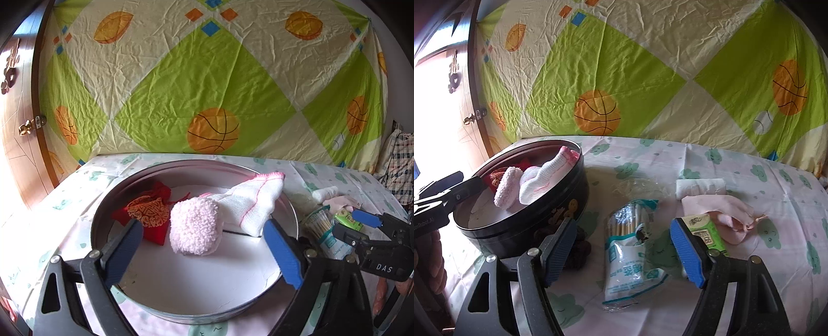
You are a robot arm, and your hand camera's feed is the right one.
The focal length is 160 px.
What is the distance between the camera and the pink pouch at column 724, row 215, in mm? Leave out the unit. 161
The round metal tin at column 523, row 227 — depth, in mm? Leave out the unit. 143
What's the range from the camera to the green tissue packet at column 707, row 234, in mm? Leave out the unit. 144
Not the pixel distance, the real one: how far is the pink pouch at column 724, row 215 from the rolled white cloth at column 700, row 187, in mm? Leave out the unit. 60
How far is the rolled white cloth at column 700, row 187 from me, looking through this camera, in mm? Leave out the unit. 211
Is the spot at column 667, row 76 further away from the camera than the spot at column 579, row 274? yes
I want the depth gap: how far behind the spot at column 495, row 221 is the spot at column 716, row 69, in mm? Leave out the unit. 41
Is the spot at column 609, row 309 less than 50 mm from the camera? no
